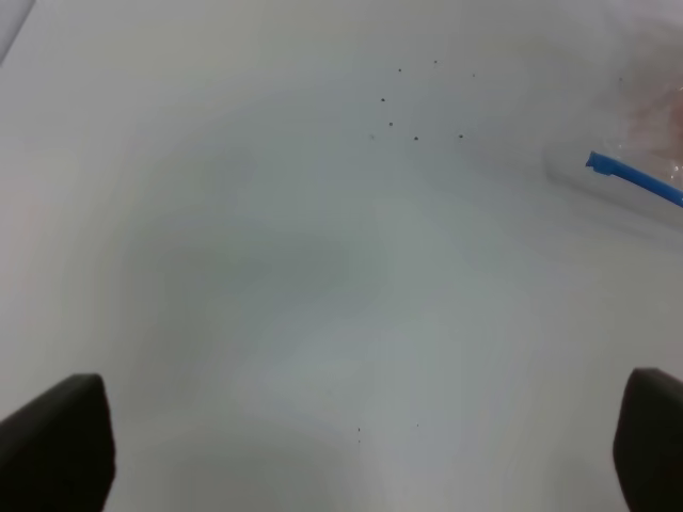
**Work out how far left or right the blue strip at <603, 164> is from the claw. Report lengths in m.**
Roughly 0.161 meters right.

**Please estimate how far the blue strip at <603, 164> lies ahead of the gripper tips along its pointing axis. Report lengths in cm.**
Roughly 30.2 centimeters ahead of the tips.

